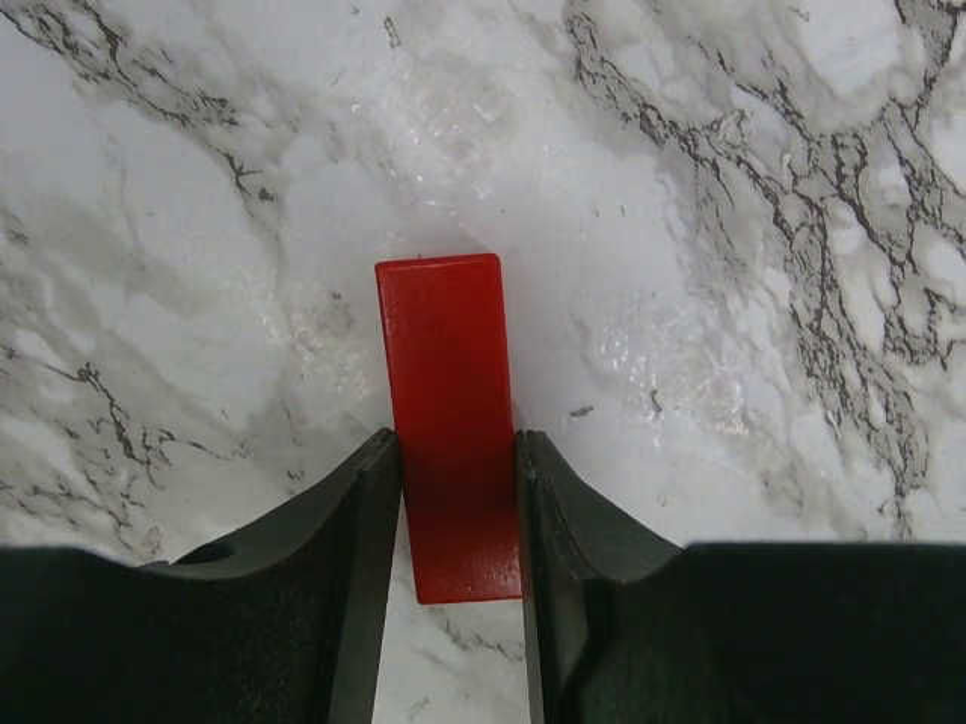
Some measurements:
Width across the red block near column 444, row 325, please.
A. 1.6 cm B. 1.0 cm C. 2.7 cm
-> C. 2.7 cm
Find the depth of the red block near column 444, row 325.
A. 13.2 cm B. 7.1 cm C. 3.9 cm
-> A. 13.2 cm
